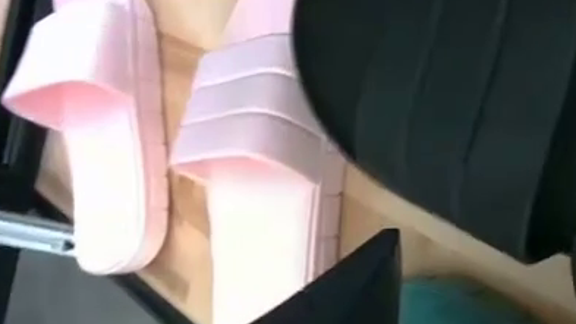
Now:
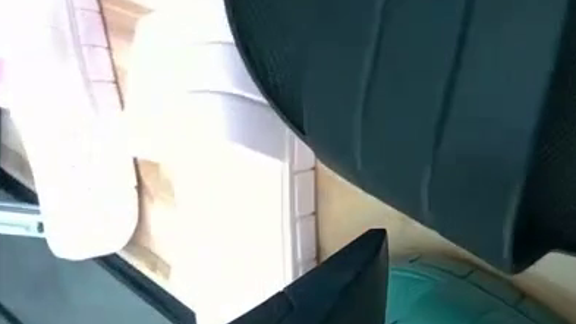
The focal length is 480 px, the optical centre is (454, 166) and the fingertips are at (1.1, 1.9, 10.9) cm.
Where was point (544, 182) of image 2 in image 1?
[553, 192]
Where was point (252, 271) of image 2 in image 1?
[273, 286]
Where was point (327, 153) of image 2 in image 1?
[372, 161]
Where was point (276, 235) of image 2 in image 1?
[298, 251]
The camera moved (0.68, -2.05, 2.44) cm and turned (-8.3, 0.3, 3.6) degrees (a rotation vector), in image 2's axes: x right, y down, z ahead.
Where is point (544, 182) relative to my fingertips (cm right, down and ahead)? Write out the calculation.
Match in image 1: (553, 192)
Lens distortion: small
With the camera's turn undone = (553, 192) rotated by (8.3, -0.3, -3.6) degrees = (550, 116)
Shift in y = 116 − 182 = -66 px
Pixels from centre = 116 − 166 = -50 px
Depth = (focal length × move down − pixels from centre × move ahead) / shift = (480 × (-2.05) − (-50) × 2.44) / (-66) = (-984 − (-122)) / (-66) = -862 / (-66) = 13.1 cm
Right of the camera = (x − centre x) × depth / focal length = (544 − 454) × 13.1 / 480 = 2.5 cm
Down from the camera = (y − centre y) × depth / focal length = (182 − 166) × 13.1 / 480 = 0.4 cm
Offset = (right, down, depth) − fingertips = (2.5, 0.4, 13.1) − (1.1, 1.9, 10.9) = (1.4, -1.5, 2.2) cm
Between the fingers? no
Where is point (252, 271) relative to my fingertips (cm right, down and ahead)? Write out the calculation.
Match in image 1: (273, 286)
Lens distortion: small
With the camera's turn undone = (273, 286) rotated by (8.3, -0.3, -3.6) degrees = (281, 225)
Shift in y = 225 − 271 = -46 px
Pixels from centre = 225 − 166 = 59 px
Depth = (focal length × move down − pixels from centre × move ahead) / shift = (480 × (-2.05) − 59 × 2.44) / (-46) = (-984 − 143.96) / (-46) = -1127.96 / (-46) = 24.5 cm
Right of the camera = (x − centre x) × depth / focal length = (252 − 454) × 24.5 / 480 = -10.3 cm
Down from the camera = (y − centre y) × depth / focal length = (271 − 166) × 24.5 / 480 = 5.4 cm
Offset = (right, down, depth) − fingertips = (-10.3, 5.4, 24.5) − (1.1, 1.9, 10.9) = (-11.4, 3.5, 13.6) cm
Between the fingers? no
